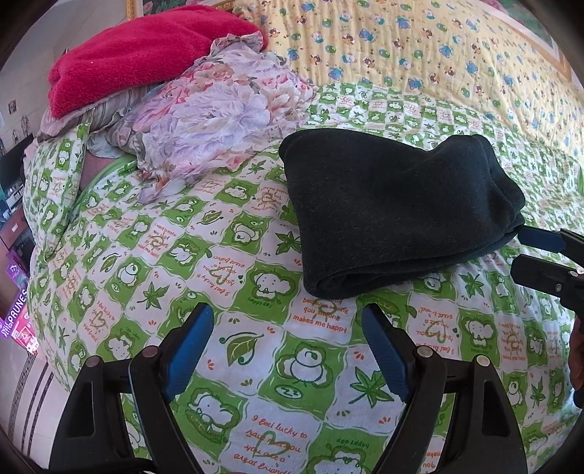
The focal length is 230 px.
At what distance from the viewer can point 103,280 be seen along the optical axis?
155 mm

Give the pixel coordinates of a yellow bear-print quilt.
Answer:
(438, 47)

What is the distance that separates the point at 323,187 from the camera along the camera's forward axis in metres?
0.144

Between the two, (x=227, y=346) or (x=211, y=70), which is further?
(x=211, y=70)

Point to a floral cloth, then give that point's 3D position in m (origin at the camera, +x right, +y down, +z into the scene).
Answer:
(204,124), at (-0.119, -0.175, 0.277)

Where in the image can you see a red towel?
[139,47]

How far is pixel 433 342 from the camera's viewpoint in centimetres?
11.1

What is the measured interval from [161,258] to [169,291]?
37 mm

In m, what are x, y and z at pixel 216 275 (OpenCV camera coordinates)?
(-0.052, 0.023, 0.161)

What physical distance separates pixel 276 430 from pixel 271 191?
0.691 feet

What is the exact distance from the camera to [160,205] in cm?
22.5

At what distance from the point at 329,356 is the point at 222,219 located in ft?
0.496

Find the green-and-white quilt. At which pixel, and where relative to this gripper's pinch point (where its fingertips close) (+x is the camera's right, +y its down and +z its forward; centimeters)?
(226,255), offset (-4.8, -2.6, 4.4)

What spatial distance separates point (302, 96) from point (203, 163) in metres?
0.282

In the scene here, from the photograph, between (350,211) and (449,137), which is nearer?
(350,211)

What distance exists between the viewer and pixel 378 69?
38.5cm

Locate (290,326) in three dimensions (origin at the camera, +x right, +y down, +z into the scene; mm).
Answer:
(2, 50, 132)

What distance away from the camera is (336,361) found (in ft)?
0.372

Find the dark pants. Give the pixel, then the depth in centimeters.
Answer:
[394,208], 13.0 centimeters

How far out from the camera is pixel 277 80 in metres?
0.368

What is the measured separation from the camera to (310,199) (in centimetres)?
14.1

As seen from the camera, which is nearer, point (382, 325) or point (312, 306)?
point (382, 325)
